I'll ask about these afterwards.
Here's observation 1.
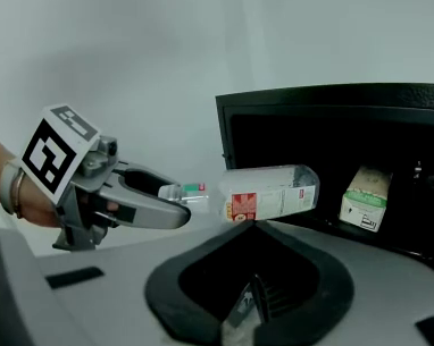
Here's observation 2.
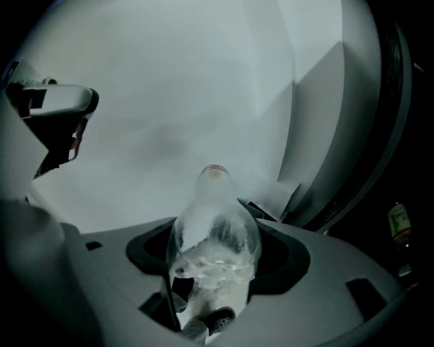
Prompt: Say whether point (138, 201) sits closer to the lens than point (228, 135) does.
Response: yes

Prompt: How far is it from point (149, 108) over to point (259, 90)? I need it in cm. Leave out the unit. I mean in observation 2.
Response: 40.4

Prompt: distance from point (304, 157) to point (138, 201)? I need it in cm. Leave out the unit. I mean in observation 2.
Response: 68.7

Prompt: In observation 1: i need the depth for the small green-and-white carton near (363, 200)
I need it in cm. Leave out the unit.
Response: 16.0

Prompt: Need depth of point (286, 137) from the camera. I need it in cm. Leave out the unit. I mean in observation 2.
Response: 35.6

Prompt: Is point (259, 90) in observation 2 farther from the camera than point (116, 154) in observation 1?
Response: yes

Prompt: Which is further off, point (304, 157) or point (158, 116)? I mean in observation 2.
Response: point (304, 157)

